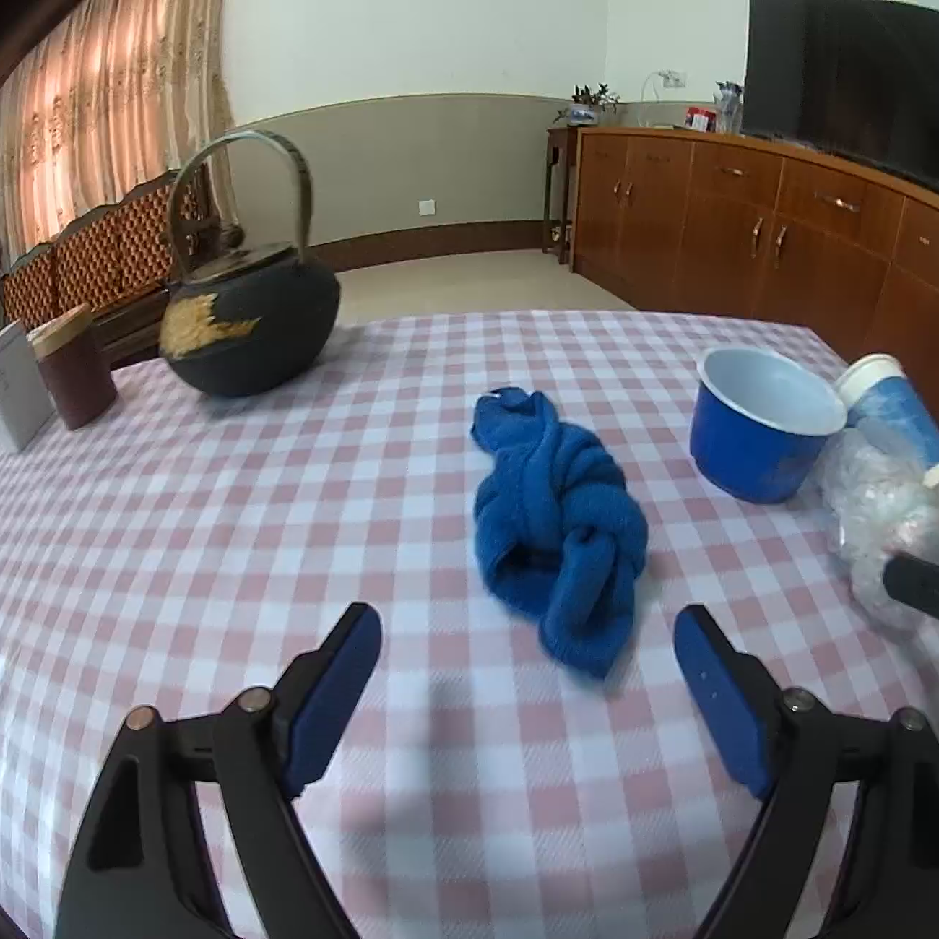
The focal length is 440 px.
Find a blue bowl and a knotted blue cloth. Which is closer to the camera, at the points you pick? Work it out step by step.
Blue bowl: at (766, 451), depth: about 17.5 cm
Knotted blue cloth: at (562, 533), depth: about 14.9 cm
Comparison: 14.9 < 17.5
Answer: knotted blue cloth
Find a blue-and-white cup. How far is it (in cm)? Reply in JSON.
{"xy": [875, 389], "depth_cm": 17.5}
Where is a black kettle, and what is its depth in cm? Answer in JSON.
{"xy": [248, 321], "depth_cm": 21.9}
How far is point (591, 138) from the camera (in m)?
1.454
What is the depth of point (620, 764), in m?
0.116
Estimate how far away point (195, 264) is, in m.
1.369
